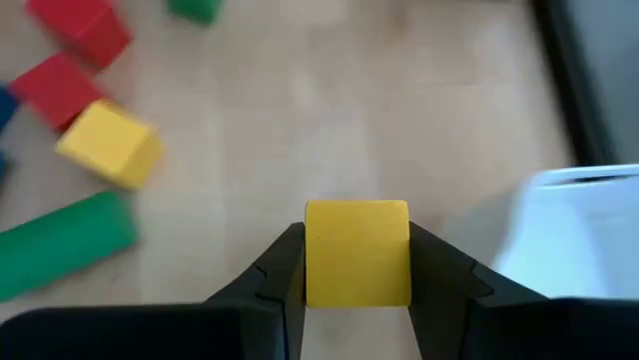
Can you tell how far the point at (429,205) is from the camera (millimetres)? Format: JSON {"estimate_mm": 215}
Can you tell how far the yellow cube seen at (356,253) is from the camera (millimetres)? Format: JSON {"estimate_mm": 92}
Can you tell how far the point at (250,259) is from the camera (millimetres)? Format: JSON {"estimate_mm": 185}
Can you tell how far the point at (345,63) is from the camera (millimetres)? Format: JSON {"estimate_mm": 226}
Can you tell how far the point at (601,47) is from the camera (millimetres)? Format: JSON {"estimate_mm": 257}
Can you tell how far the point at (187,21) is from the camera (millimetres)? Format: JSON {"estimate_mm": 208}
